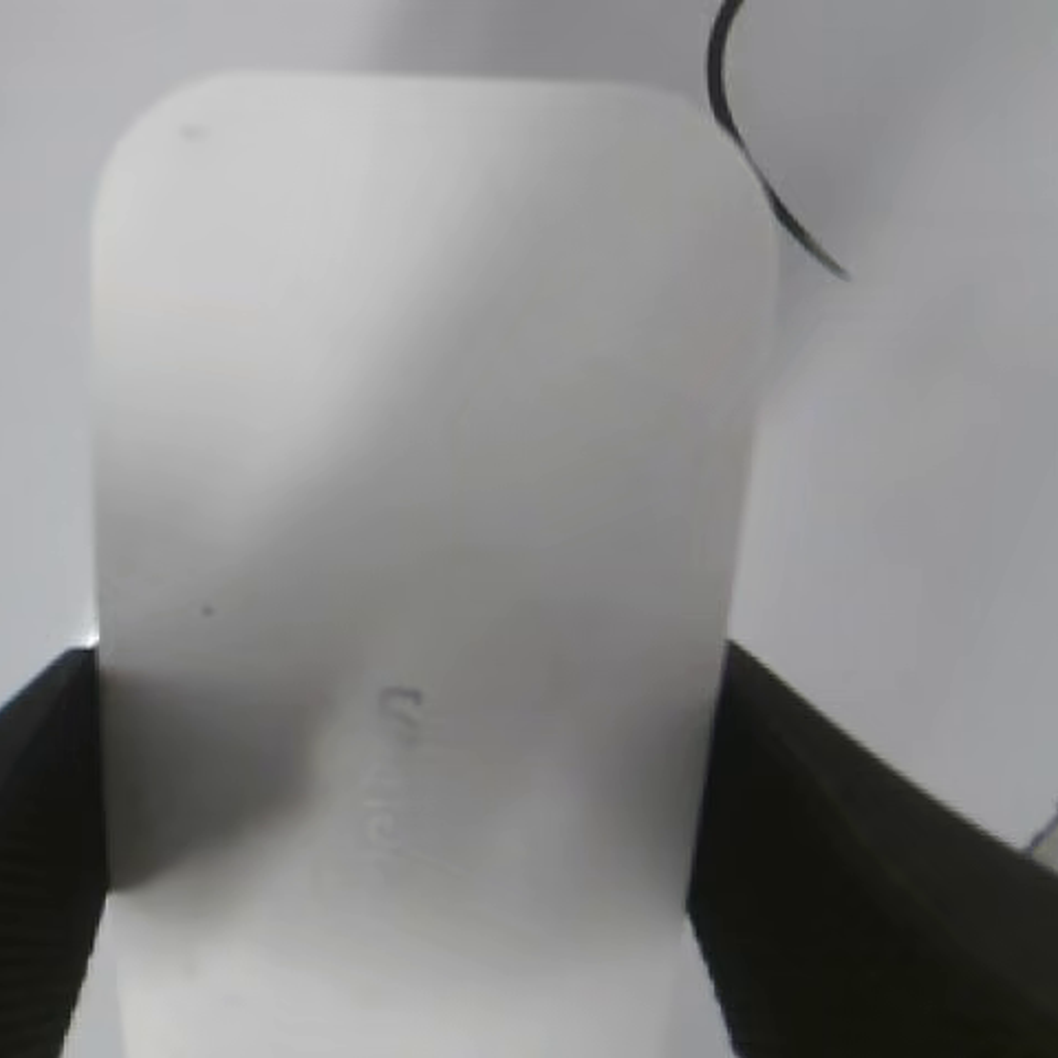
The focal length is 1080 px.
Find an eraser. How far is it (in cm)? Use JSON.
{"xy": [424, 552], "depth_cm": 9.9}
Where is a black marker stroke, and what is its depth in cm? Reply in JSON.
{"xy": [719, 67], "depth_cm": 21.2}
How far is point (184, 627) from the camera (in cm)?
10.3
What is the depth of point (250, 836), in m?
0.11
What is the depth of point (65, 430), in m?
0.23
